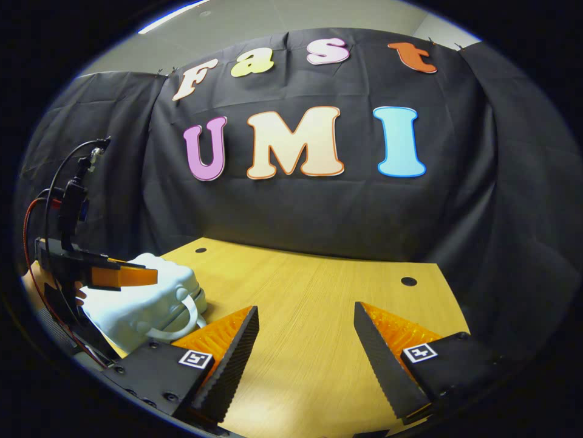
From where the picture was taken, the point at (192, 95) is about 74 cm away.
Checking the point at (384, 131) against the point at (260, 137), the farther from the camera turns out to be the point at (260, 137).
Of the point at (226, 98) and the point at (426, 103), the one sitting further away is the point at (226, 98).
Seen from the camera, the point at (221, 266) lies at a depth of 68 cm.
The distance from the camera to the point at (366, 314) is 12 cm.
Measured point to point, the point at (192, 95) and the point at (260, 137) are 58 cm apart.
